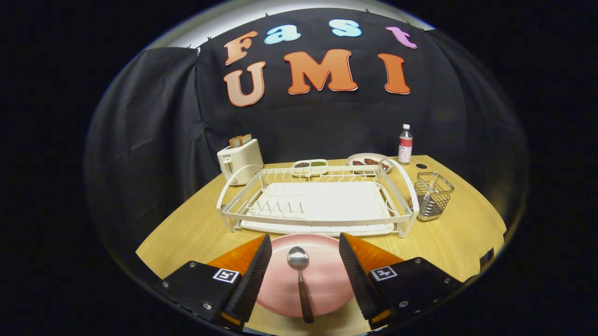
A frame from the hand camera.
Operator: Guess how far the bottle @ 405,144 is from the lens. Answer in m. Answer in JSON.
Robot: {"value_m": 0.500}
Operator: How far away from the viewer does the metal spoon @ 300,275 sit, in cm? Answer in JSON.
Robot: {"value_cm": 18.9}
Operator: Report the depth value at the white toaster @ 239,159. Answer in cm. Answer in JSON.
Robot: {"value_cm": 51.2}
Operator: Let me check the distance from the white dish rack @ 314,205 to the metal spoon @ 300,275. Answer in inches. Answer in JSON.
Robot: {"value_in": 8.4}
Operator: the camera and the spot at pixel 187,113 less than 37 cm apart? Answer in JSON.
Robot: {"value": false}
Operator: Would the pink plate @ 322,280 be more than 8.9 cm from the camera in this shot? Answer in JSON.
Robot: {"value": true}
